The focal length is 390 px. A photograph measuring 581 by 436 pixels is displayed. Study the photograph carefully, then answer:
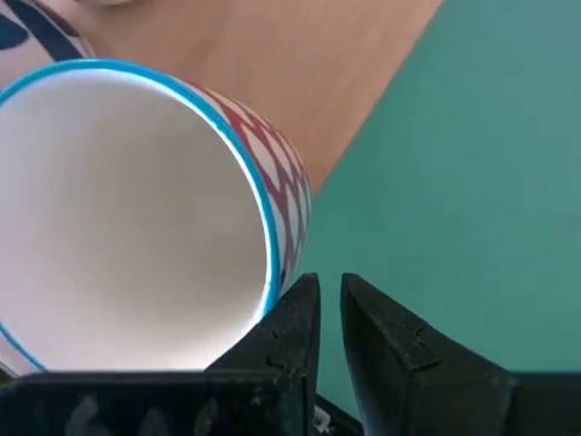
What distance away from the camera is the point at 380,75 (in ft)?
0.56

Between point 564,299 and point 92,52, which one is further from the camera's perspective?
point 564,299

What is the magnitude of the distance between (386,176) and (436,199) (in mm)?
43

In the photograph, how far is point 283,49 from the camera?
0.18 metres

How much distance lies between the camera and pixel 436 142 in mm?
303

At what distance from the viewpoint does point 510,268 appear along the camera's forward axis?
1.017 ft

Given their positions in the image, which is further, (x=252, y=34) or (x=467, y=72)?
(x=467, y=72)

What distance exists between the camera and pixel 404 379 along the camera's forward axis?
5.9 centimetres

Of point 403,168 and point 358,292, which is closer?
point 358,292

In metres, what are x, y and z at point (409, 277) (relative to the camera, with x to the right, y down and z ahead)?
(0.100, 0.050, 0.329)

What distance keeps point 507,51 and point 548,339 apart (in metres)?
0.23

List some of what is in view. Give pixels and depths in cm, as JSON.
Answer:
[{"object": "smooth wooden shelf", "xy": [303, 86], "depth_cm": 17.8}]

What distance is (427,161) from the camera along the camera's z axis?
1.008 ft

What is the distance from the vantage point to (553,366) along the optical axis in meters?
0.32

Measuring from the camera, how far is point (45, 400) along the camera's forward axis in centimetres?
3.5

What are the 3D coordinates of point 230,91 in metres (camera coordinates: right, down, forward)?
(-0.028, -0.060, 0.186)

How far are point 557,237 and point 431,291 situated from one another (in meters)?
0.10

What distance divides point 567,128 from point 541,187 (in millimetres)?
44
